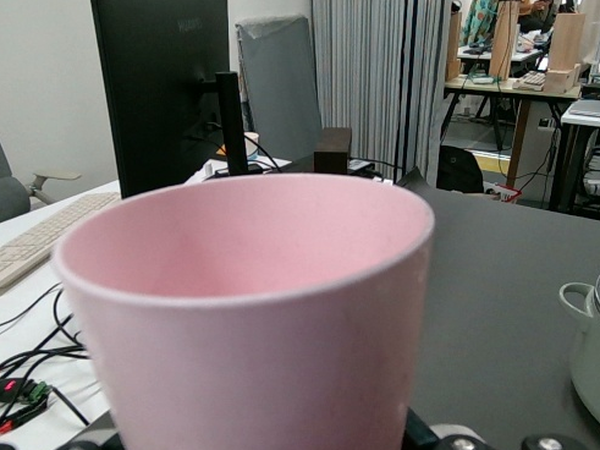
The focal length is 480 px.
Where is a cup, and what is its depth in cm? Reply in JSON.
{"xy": [263, 327], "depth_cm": 6.5}
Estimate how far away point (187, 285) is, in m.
0.121
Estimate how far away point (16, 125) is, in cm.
199.9
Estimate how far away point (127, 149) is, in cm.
70.0
